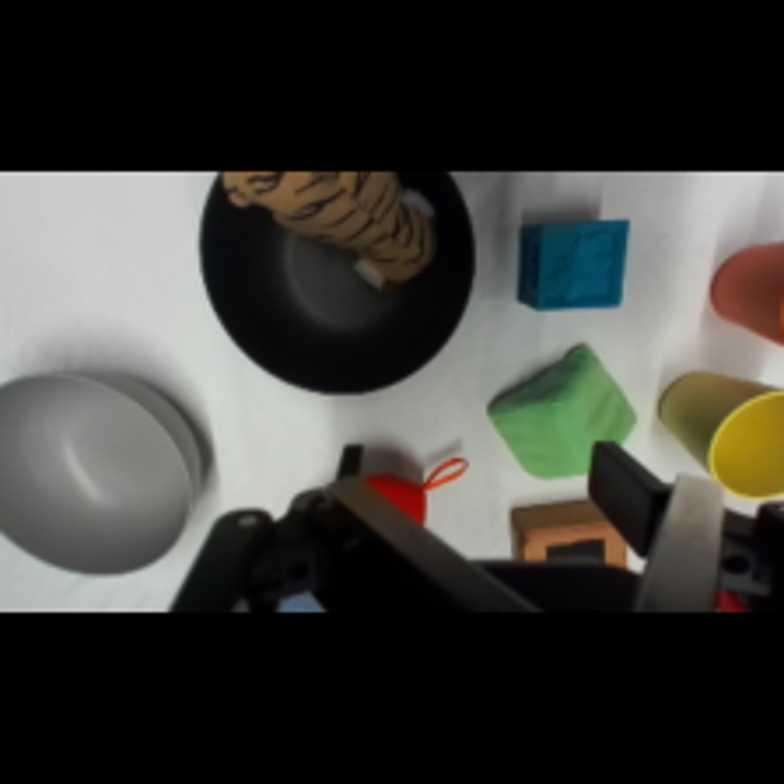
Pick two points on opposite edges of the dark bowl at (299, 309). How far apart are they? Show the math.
Physical span: about 17.4 cm
Edges: (212, 293), (471, 278)
Span in the image = sqrt((471 - 212)^2 + (293 - 278)^2) = 259 px
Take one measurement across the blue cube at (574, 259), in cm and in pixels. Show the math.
Physical span: about 5.1 cm
Edges: (574, 225), (574, 306)
Span in the image = 306 - 225 = 81 px
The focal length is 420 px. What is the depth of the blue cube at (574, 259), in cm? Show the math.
Depth = focal length * physical span / span in the image = 420 * 5.1 / 81 = 26.4 cm
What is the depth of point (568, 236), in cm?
27.3
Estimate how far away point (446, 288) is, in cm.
30.0
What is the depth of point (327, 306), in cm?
33.9
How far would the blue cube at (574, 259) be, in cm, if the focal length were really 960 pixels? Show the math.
Depth = focal length * physical span / span in the image = 960 * 5.1 / 81 = 60.4 cm
